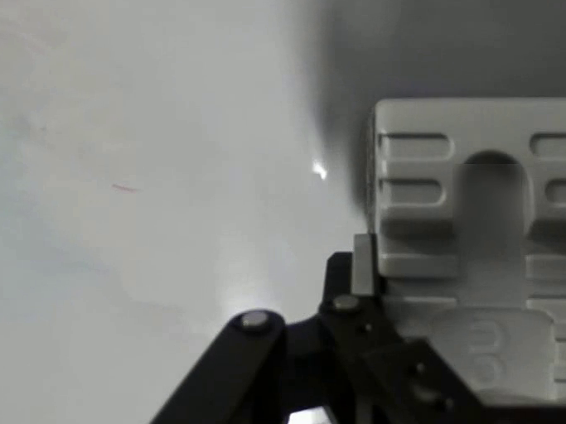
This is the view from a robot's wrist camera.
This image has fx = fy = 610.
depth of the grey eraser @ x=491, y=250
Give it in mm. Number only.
139
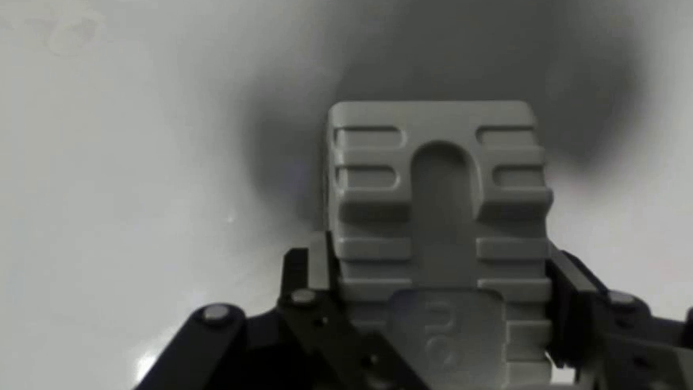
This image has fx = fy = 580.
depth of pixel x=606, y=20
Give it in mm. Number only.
182
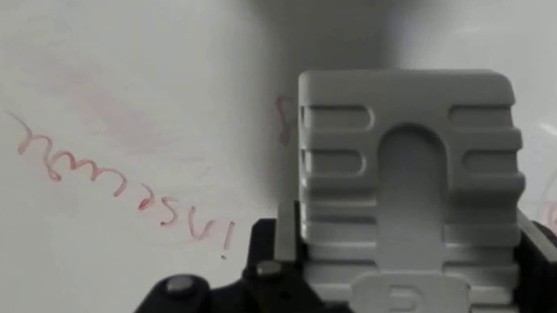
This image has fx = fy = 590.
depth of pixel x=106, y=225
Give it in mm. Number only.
298
